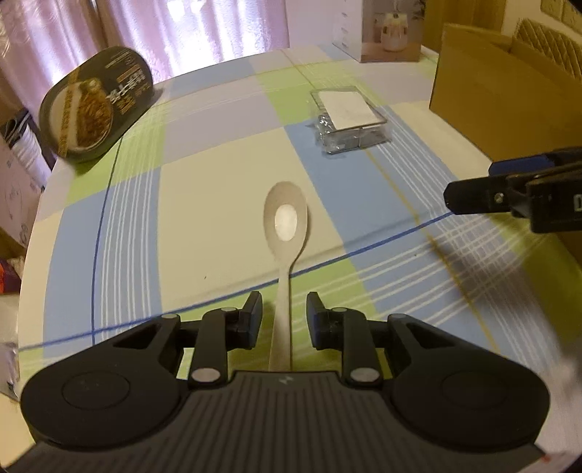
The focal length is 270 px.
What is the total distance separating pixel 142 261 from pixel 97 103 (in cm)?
25.5

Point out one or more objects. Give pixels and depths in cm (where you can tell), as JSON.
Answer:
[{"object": "clear plastic box", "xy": [349, 120]}, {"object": "dark oval food package", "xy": [96, 105], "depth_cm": 27.7}, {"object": "pale spoon", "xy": [286, 233], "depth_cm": 20.8}, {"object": "tabletop", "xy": [204, 189], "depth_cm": 25.0}]

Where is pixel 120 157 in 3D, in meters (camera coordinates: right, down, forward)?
(-0.217, -0.098, 0.298)

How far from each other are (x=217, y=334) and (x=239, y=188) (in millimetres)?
180

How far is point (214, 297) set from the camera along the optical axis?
0.189 m

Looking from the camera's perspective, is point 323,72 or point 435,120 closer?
point 435,120

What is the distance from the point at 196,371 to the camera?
0.202 feet

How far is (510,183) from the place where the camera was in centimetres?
9.0

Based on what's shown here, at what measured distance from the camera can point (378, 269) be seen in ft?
0.625

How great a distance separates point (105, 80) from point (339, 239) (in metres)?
0.380

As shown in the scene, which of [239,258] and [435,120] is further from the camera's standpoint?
[435,120]

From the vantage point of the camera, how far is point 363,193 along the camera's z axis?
23.1 centimetres

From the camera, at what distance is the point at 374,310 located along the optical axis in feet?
0.570

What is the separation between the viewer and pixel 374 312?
0.566 ft

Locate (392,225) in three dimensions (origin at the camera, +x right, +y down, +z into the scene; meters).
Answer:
(0.087, -0.006, 0.211)

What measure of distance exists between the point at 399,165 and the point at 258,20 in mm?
1221

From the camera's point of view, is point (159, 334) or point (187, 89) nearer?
point (159, 334)

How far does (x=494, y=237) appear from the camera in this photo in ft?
0.634
